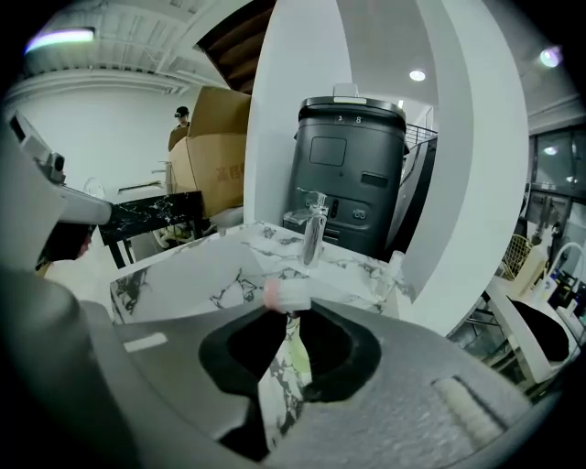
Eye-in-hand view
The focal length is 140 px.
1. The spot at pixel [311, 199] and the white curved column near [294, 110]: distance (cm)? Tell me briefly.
About 66.6 cm.
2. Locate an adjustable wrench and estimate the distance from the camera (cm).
There isn't an adjustable wrench in this view.
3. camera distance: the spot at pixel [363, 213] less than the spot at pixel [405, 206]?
yes
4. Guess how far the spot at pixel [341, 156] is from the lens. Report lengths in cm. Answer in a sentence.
Its depth is about 52.0 cm.
